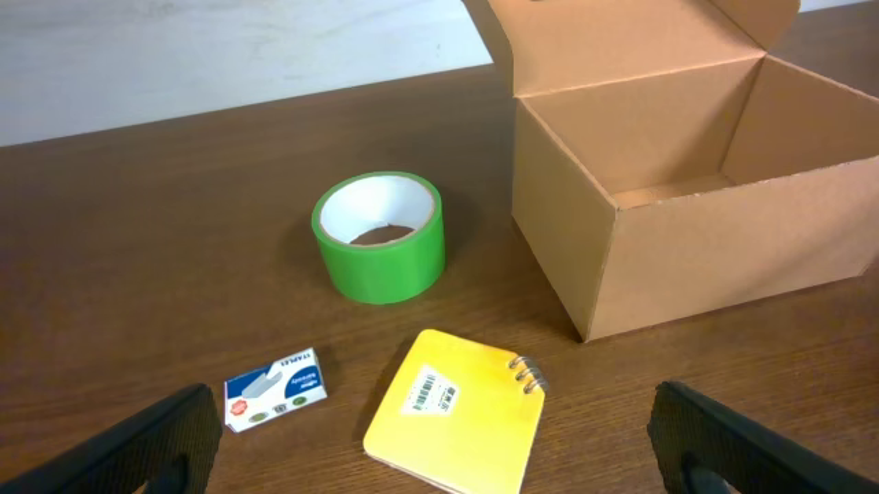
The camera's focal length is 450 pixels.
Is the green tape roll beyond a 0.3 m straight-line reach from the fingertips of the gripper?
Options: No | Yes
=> No
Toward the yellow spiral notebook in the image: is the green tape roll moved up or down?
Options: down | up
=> down
